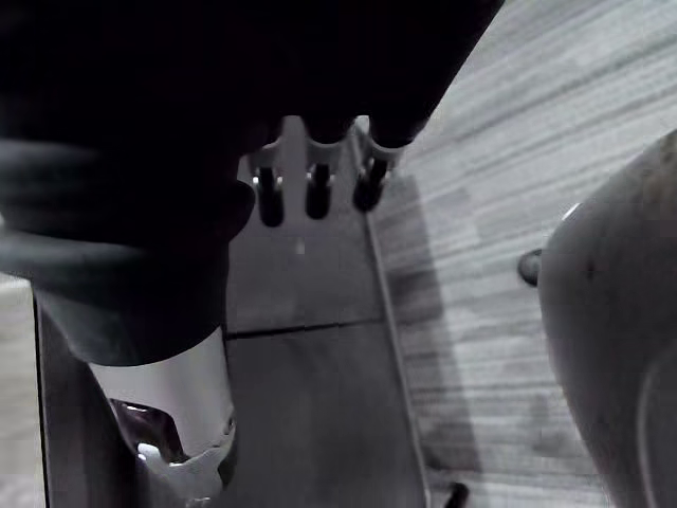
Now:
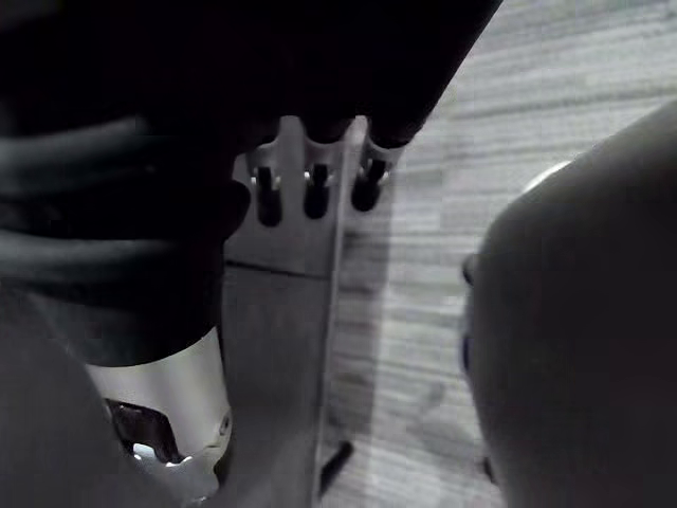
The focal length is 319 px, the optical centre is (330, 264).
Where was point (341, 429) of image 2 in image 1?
[446, 470]
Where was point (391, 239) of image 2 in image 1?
[436, 264]
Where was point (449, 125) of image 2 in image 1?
[457, 146]
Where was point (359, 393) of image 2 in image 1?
[453, 427]
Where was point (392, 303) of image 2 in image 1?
[456, 324]
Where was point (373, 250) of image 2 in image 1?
[421, 278]
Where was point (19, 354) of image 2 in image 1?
hidden
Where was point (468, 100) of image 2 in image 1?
[467, 119]
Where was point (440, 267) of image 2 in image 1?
[493, 276]
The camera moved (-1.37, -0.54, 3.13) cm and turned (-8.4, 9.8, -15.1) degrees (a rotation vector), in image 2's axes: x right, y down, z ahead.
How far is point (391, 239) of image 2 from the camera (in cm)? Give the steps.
In image 1: (436, 264)
Lens distortion: small
Corrected for the turn = (436, 264) rotated by (8.4, -9.8, 15.1) degrees = (382, 238)
Parallax in x = 382 - 391 = -9 px, too small to triangulate
Depth: about 62.4 cm
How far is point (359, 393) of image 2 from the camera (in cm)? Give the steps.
In image 1: (453, 427)
Lens distortion: small
Corrected for the turn = (453, 427) rotated by (8.4, -9.8, 15.1) degrees = (353, 384)
Parallax in y = 384 - 393 = -9 px, too small to triangulate
Depth: about 62.4 cm
